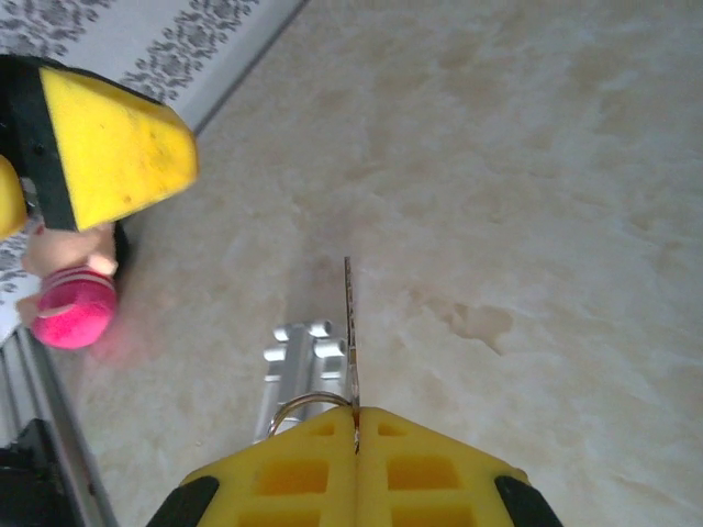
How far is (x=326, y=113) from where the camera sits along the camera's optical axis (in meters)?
0.480

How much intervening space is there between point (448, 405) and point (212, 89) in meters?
0.627

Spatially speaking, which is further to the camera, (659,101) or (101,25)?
(101,25)

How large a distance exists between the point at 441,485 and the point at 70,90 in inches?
5.80

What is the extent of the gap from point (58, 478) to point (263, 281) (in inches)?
10.36

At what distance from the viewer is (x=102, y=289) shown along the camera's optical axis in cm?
47.0

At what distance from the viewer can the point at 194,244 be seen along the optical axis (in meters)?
0.483

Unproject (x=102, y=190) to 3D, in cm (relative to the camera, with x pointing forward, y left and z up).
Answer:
(14.1, 8.2, 2.6)

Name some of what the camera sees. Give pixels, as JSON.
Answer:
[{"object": "key ring", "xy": [296, 405]}]

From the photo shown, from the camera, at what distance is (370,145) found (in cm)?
41.2

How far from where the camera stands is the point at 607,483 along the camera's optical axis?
201mm

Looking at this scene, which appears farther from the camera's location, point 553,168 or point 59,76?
point 553,168

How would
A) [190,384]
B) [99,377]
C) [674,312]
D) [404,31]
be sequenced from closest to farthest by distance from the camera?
[674,312] < [190,384] < [99,377] < [404,31]

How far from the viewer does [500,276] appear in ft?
0.917

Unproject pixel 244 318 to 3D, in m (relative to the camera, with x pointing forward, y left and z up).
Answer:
(0.382, 0.095, -0.045)

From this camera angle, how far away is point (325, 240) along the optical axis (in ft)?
1.244

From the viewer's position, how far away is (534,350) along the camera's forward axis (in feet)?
0.809
